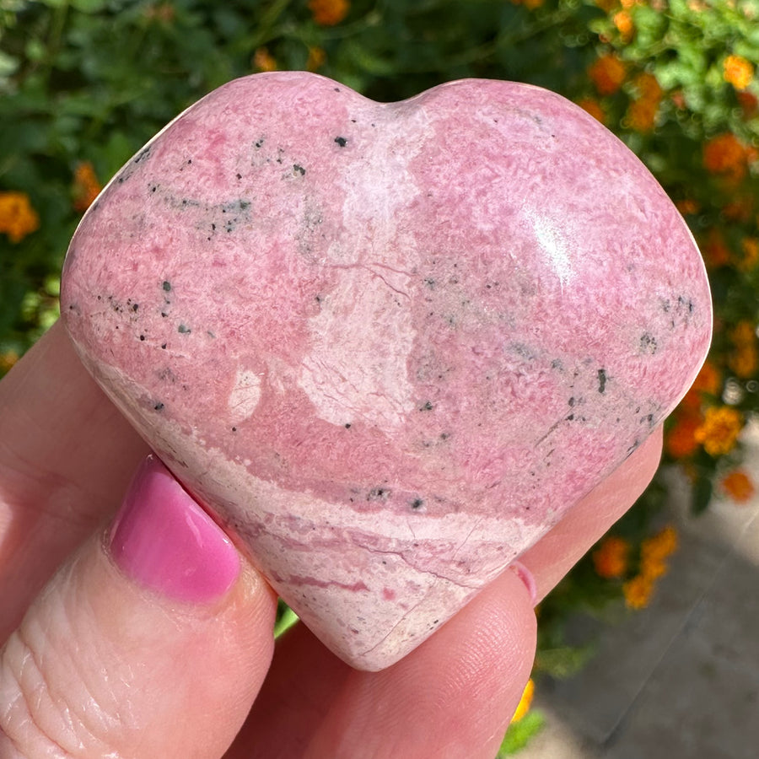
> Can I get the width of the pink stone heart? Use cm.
6
